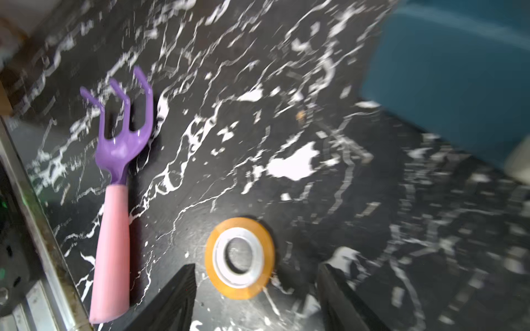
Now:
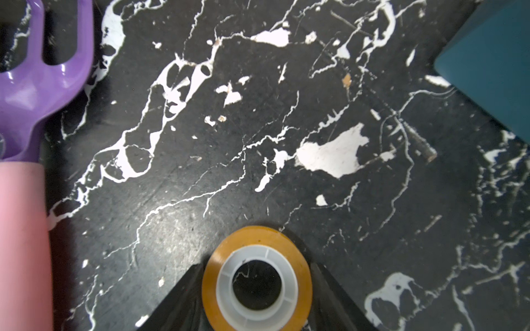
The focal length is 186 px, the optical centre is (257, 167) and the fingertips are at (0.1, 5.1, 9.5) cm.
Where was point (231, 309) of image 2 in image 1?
[223, 270]
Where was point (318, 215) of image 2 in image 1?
[283, 207]
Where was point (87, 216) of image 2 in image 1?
[147, 215]
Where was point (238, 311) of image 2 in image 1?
[227, 272]
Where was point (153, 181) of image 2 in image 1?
[182, 192]
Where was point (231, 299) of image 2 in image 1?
[222, 264]
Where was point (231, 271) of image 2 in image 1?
[222, 246]
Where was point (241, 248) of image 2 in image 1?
[227, 230]
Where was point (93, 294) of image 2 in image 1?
[150, 262]
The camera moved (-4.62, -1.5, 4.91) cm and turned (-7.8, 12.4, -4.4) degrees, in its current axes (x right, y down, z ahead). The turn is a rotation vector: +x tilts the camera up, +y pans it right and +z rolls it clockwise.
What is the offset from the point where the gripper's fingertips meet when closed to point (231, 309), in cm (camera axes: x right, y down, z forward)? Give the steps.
Match in image 1: (223, 270)
Lens distortion: small
Without the rotation = (223, 270) rotated by (7.8, -12.4, 4.4) degrees = (176, 240)
Parallax in y = 240 − 309 = -69 px
Pixels from centre = 240 − 167 = 73 px
Depth = (focal length × move down − pixels from centre × move ahead) ÷ parallax = (186 × (-1.5) − 73 × 4.91) ÷ (-69) = (-279 − 358.43) ÷ (-69) = -637.43 ÷ (-69) = 9.2 cm
Right of the camera ≈ -1.3 cm
Down from the camera ≈ 6.6 cm
Offset = (right, down, depth) − fingertips = (-1.3, 6.6, 9.2) − (0.1, 5.1, 9.5) = (-1.4, 1.5, -0.3) cm
Would closing now pinch that exact spot? maybe
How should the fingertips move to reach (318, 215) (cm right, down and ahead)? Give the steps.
Match in image 1: (283, 207)
Lens distortion: small
Without the rotation = (283, 207) rotated by (7.8, -12.4, 4.4) degrees = (240, 181)
Parallax in x = 240 − 318 = -78 px
Pixels from centre = 240 − 257 = -17 px
Depth = (focal length × move right − pixels from centre × move ahead) ÷ parallax = (186 × (-4.62) − (-17) × 4.91) ÷ (-78) = (-859.32 − (-83.47)) ÷ (-78) = -775.85 ÷ (-78) = 9.9 cm
Right of the camera ≈ 3.3 cm
Down from the camera ≈ 2.4 cm
Offset = (right, down, depth) − fingertips = (3.3, 2.4, 9.9) − (0.1, 5.1, 9.5) = (3.2, -2.7, 0.4) cm
Would closing now pinch that exact spot? no
